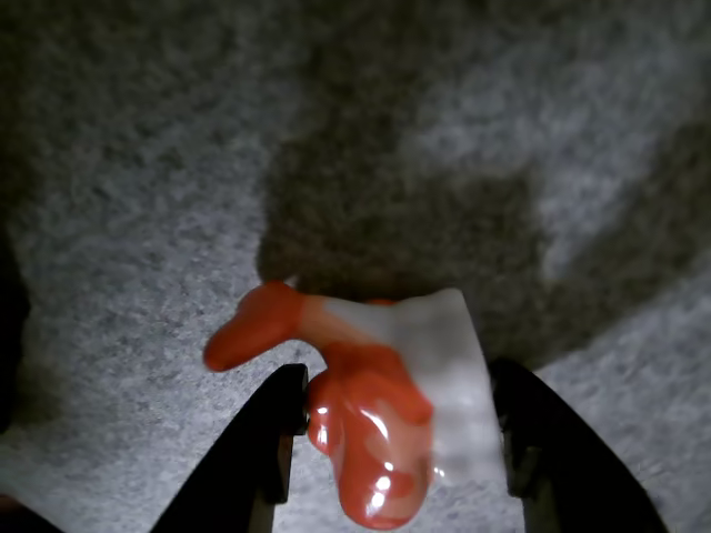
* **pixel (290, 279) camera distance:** 9.7 centimetres.
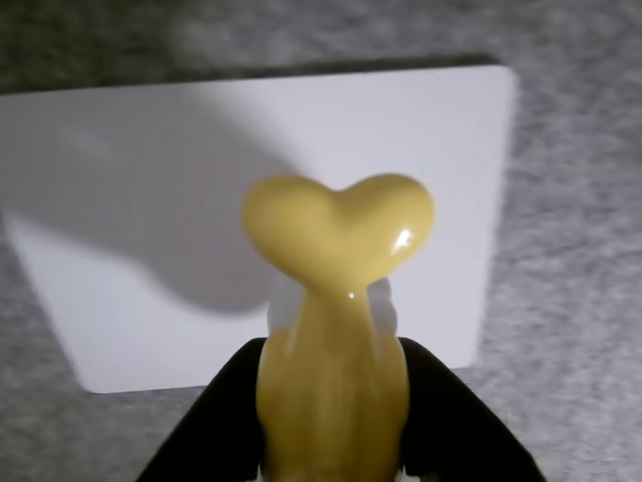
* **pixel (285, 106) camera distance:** 10.2 centimetres.
